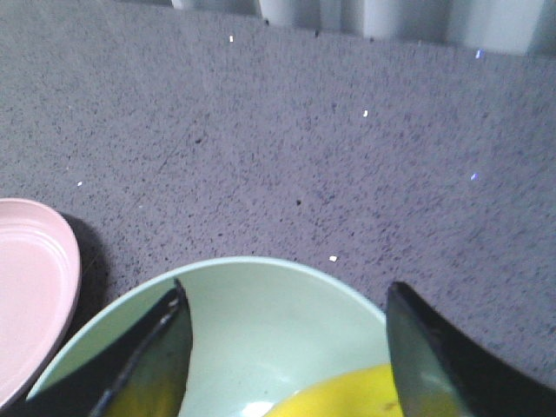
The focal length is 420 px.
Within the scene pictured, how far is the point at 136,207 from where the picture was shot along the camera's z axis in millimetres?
380

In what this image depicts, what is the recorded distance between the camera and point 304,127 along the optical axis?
408 mm

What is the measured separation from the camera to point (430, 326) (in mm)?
88

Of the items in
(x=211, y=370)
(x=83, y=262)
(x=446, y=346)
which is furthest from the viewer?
(x=83, y=262)

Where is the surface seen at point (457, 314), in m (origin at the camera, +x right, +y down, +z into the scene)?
(0.116, 0.075, 0.282)

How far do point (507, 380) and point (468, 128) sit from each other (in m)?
0.34

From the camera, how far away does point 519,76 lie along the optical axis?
15.88 inches

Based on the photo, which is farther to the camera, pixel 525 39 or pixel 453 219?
pixel 525 39

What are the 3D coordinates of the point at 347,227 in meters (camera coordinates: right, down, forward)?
(0.052, 0.022, 0.335)

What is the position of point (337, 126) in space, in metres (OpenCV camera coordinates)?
(0.053, -0.069, 0.402)

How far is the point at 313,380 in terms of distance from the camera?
241 mm

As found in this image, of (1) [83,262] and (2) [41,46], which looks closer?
(1) [83,262]

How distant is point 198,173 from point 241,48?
191mm

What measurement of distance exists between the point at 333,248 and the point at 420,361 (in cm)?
23.9

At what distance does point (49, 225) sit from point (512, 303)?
0.36 metres

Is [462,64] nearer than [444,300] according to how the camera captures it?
No

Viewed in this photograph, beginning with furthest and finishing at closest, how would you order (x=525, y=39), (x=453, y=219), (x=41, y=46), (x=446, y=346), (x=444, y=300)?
(x=41, y=46)
(x=525, y=39)
(x=453, y=219)
(x=444, y=300)
(x=446, y=346)

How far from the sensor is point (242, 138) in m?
0.41

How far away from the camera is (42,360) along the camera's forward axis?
11.11 inches

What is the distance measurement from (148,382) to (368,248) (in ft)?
0.83

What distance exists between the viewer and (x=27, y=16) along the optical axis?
25.27 inches

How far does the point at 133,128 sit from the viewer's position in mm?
447

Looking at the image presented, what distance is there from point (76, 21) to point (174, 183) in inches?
14.70
